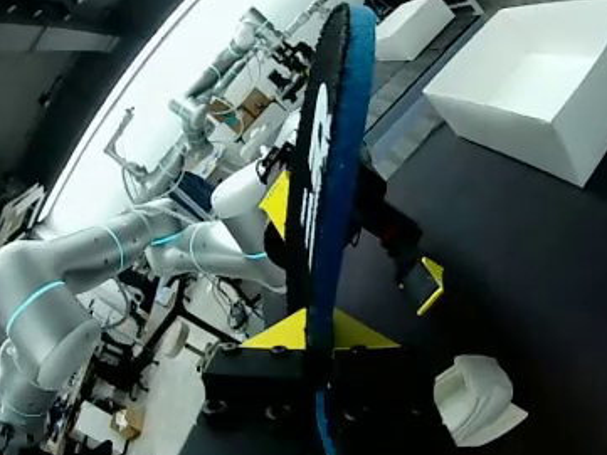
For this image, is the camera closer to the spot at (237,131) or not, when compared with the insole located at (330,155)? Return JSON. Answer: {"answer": false}
